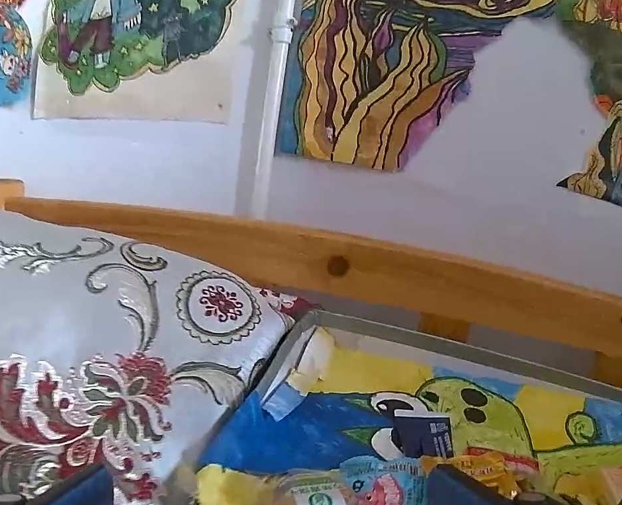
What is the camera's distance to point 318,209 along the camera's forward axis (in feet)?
1.655

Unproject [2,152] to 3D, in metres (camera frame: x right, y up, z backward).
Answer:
(-0.397, 0.152, -0.549)

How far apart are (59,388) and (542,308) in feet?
1.324

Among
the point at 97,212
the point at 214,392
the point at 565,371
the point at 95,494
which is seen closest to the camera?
the point at 95,494

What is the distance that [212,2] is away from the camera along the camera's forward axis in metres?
0.481

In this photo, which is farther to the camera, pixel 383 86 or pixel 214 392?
pixel 383 86

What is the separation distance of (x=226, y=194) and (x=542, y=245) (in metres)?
0.336

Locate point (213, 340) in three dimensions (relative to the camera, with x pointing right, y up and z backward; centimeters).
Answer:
(-6.9, -6.1, -33.9)

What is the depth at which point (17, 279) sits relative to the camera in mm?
303

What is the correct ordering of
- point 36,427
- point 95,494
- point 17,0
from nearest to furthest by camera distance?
point 95,494
point 36,427
point 17,0

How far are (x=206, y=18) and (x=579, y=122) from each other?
40.3cm

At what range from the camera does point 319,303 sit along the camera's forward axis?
452 millimetres

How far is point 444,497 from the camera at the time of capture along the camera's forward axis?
116mm

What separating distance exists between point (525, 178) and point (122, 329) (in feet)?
1.318

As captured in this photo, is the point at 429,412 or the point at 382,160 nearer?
the point at 429,412

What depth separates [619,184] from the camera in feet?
1.479

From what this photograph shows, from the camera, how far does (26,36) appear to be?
0.506m

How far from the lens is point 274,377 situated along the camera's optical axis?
14.33 inches

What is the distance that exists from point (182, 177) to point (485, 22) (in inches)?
14.26

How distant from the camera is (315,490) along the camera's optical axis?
0.813ft

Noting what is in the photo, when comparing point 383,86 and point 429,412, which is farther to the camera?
point 383,86

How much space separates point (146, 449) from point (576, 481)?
32.1 centimetres

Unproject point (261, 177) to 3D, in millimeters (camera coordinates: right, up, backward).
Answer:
(-51, 79, -507)
